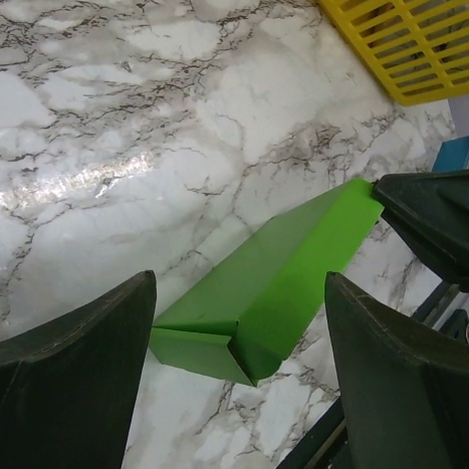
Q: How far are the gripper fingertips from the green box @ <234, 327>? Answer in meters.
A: 0.02
